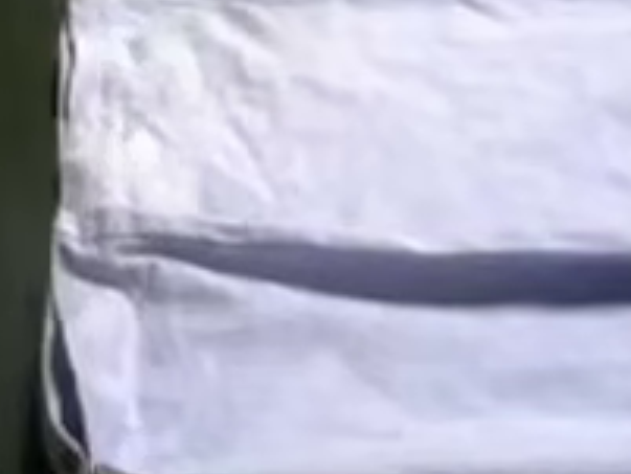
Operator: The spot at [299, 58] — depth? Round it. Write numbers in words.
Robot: Thirty-nine centimetres.
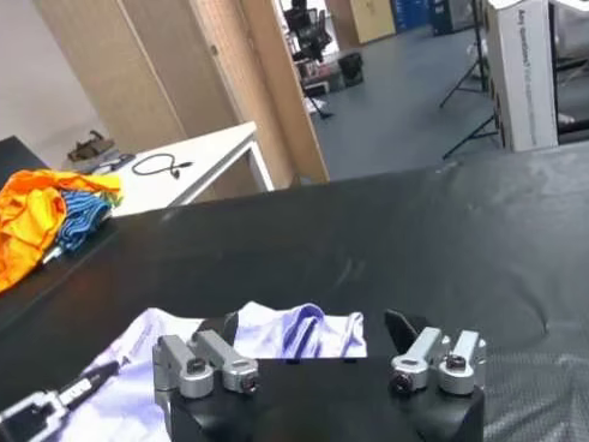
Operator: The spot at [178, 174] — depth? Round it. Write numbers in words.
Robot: One hundred seven centimetres.
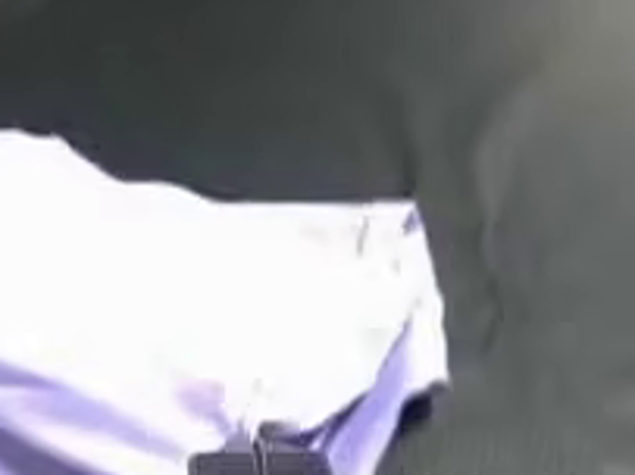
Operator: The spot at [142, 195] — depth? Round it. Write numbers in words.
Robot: Thirty-one centimetres.
